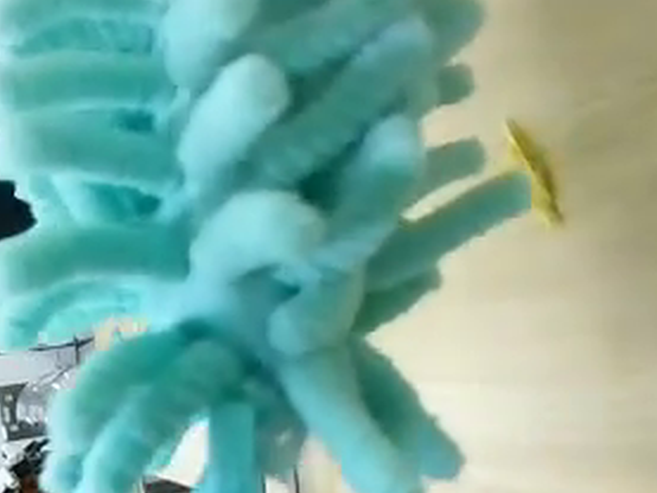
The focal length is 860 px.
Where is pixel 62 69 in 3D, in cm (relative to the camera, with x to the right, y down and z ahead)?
(-3.6, -2.6, 11.5)

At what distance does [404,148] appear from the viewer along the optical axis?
115 mm

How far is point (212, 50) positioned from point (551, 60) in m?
0.133

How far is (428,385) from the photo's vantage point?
28.0 centimetres

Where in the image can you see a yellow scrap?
[525, 174]

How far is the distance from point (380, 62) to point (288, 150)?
0.061 feet

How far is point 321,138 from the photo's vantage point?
0.112 metres

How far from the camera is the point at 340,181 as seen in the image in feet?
0.376

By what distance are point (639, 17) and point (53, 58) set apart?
0.443 ft

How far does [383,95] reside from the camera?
4.54 inches

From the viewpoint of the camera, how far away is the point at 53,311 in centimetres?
11.9

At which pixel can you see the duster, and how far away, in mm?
[193, 93], 110 mm

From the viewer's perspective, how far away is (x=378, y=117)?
0.116 m

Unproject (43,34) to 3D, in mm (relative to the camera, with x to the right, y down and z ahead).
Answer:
(-40, -32, 117)

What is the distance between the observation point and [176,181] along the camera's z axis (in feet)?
0.370
